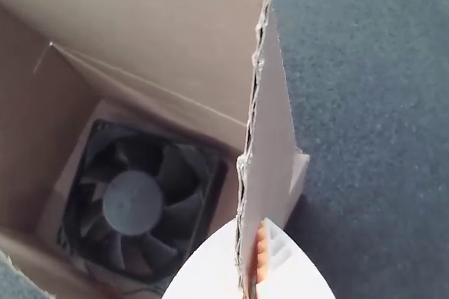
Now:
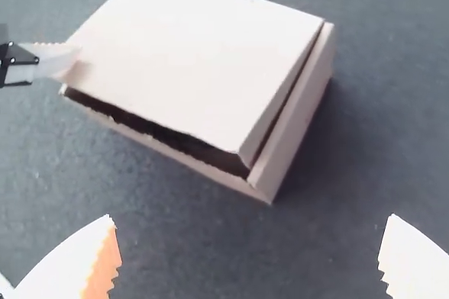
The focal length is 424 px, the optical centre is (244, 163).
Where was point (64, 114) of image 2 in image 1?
out of view
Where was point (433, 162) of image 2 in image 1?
[421, 295]
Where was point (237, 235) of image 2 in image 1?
out of view
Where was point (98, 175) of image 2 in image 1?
[21, 290]
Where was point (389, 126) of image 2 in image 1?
[369, 253]
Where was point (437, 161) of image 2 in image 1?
[426, 294]
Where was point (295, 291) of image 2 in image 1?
out of view
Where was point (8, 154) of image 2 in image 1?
out of view
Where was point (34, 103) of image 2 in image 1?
out of view
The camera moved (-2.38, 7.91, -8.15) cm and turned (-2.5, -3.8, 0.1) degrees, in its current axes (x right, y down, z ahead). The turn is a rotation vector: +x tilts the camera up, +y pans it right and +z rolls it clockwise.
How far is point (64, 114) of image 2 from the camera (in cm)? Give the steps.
Match in image 1: out of view, so can't triangulate
Depth ≈ 39.7 cm
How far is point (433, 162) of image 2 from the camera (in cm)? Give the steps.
Match in image 1: (421, 295)
Lens distortion: too large to triangulate
Depth ≈ 32.3 cm
